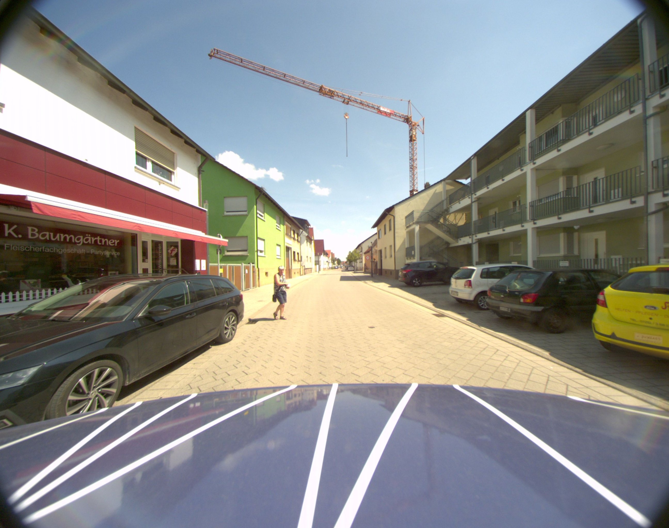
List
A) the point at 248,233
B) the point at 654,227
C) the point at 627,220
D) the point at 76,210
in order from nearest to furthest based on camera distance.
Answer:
the point at 76,210
the point at 654,227
the point at 627,220
the point at 248,233

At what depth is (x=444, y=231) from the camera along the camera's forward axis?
22565 mm

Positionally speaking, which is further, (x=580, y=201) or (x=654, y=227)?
(x=580, y=201)

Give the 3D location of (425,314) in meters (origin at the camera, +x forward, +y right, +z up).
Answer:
(8.45, 3.24, -1.71)

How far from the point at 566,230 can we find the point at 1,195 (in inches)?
750

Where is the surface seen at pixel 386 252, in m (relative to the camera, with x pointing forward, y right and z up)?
(29.03, 6.26, 1.76)

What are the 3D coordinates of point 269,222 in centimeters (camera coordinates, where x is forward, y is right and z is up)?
(2028, -572, 384)

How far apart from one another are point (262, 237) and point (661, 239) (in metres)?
20.5

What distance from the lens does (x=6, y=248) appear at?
4337 mm

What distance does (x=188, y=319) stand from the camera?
3814 mm

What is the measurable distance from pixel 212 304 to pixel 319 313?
4225 mm

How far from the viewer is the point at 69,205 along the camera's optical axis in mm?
5180

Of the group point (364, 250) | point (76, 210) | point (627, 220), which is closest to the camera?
point (76, 210)

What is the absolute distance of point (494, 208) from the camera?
18.7m

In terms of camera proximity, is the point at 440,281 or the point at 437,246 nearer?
the point at 440,281

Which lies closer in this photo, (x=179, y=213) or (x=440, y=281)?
(x=179, y=213)

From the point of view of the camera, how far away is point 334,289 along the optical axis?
15991 millimetres

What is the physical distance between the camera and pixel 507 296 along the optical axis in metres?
5.81

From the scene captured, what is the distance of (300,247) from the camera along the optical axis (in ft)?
115

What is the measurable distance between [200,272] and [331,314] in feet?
19.2

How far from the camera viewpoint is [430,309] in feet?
30.0

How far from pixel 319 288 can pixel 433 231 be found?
1129cm

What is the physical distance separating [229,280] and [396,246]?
15.8 meters
